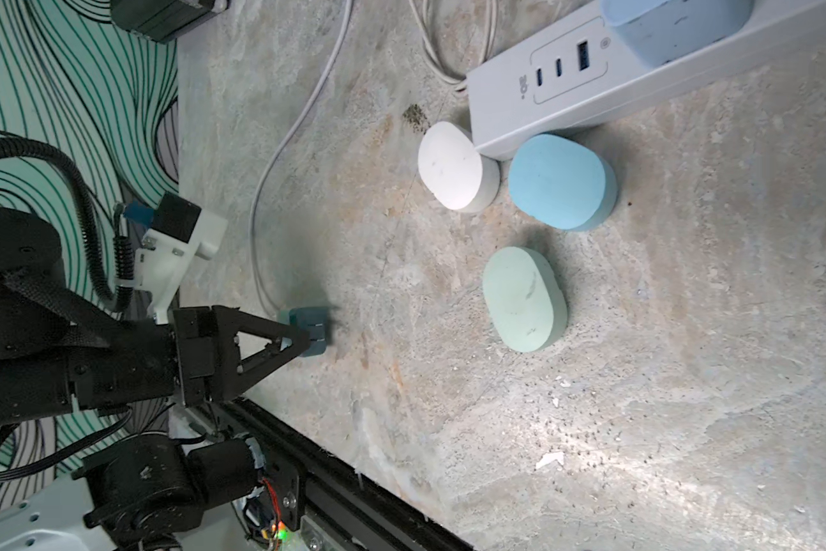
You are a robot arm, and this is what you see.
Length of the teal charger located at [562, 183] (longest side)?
Looks like 2.4 inches.
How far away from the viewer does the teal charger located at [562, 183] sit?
8.8 inches from the camera.
